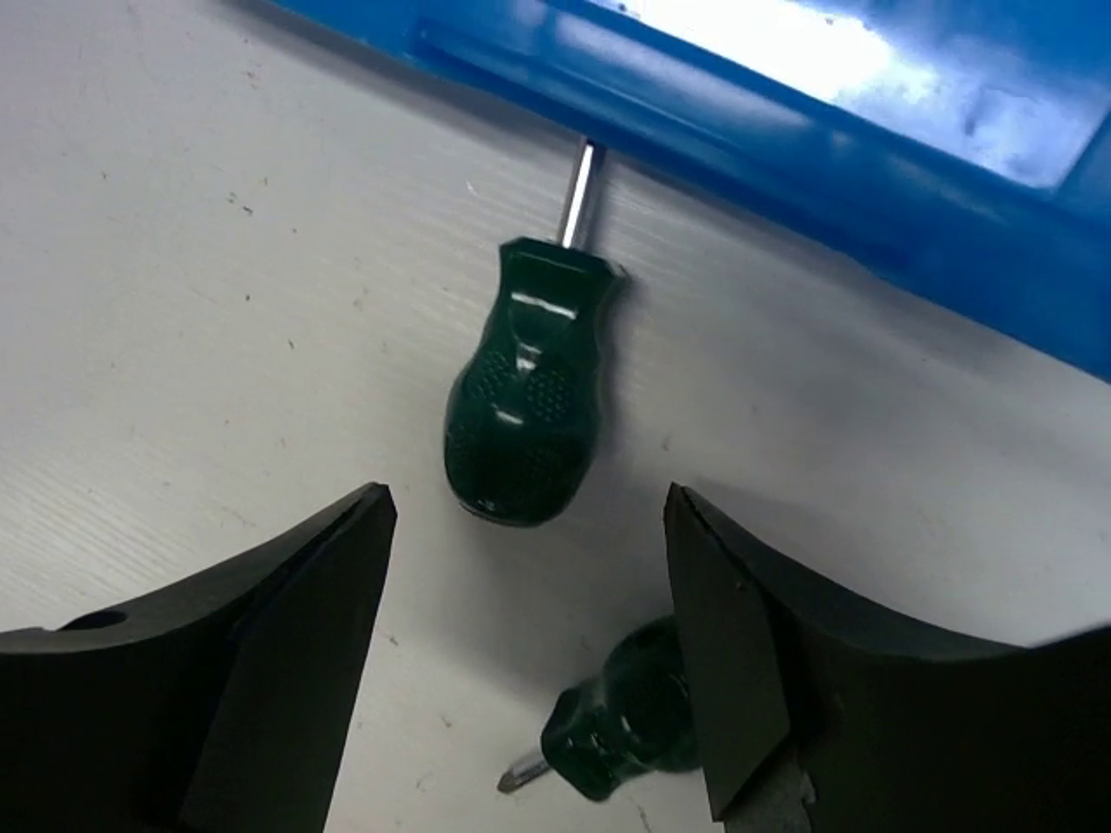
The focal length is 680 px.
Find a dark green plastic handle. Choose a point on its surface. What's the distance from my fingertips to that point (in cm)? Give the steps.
Where the fingertips would meet: pixel (527, 502), depth: about 14.9 cm
Dark green plastic handle: pixel (532, 408), depth: about 13.7 cm
Forward = object depth - fingertip depth = 13.7 - 14.9 = -1.2 cm
Right of the fingertips: about 0.2 cm
Down from the fingertips: about -2.0 cm
Distance = sqrt(forward^2 + right^2 + down^2) = sqrt((-1.2)^2 + 0.2^2 + (-2.0)^2) = 2.3 cm
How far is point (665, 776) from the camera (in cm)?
19.5
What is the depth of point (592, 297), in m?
0.134
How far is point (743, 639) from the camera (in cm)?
9.1
